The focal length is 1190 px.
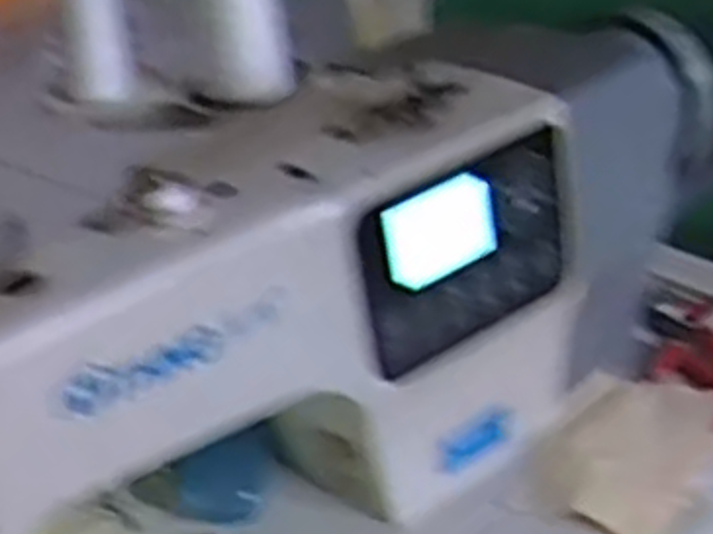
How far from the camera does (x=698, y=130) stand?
2.566 ft

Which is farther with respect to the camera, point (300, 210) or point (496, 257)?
point (496, 257)

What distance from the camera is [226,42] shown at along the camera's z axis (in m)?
1.032

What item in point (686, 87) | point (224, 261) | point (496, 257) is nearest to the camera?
point (224, 261)

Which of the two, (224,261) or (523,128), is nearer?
(224,261)

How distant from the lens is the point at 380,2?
3.417 ft

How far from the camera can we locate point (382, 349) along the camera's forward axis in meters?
0.625

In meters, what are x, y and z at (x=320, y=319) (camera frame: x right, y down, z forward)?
(-0.018, 0.027, 0.605)

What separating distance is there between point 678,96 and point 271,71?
1.243ft

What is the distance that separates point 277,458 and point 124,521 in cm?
10.5

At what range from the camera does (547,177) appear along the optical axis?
2.219ft

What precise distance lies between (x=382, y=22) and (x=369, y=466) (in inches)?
19.28

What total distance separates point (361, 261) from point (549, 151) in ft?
0.453

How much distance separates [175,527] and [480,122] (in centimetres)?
29.8

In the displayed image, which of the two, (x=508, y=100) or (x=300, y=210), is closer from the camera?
(x=300, y=210)

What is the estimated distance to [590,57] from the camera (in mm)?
778

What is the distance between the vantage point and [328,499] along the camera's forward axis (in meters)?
0.723

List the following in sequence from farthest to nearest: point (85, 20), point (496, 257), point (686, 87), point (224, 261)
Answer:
point (85, 20), point (686, 87), point (496, 257), point (224, 261)

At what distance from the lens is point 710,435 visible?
2.482ft

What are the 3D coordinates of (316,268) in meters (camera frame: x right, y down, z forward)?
(-0.020, 0.001, 0.592)

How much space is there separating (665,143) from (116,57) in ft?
1.666

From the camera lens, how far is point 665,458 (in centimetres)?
74.2

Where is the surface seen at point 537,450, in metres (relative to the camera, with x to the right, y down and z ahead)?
(0.112, 0.114, 0.739)
